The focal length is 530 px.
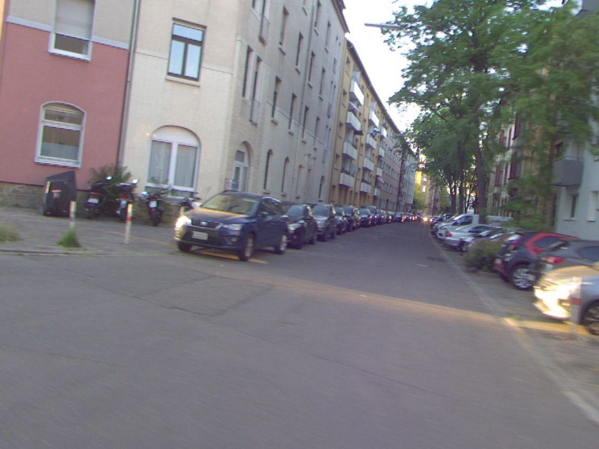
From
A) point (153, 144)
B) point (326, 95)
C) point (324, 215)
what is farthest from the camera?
point (326, 95)

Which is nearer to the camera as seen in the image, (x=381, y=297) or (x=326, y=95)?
(x=381, y=297)

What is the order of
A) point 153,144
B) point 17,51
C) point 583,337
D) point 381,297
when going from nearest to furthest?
1. point 583,337
2. point 381,297
3. point 17,51
4. point 153,144

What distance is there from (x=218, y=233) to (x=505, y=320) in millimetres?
6345

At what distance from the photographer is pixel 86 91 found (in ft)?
61.8

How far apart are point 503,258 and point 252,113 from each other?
13451mm

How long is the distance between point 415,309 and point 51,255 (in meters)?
6.86

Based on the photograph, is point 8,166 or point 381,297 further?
point 8,166

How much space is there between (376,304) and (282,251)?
6059 mm

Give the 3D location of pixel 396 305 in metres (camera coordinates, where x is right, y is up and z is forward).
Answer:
(1.70, -1.36, 9.11)

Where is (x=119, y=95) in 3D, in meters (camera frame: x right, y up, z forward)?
(-6.12, 4.32, 19.19)

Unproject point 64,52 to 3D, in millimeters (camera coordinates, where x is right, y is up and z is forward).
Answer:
(-9226, 6653, 22403)

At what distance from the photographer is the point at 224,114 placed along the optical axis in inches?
809

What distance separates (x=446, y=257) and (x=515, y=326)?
14.2 metres

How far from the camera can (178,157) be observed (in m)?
20.4

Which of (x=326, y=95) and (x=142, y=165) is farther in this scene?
(x=326, y=95)

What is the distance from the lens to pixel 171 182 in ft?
66.8

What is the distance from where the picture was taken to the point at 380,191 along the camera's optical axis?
7551 centimetres

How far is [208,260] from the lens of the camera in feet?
40.0

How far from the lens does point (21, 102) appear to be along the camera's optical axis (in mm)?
18253

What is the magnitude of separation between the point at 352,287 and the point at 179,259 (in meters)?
3.86

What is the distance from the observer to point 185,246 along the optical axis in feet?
42.1

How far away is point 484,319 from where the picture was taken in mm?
8694
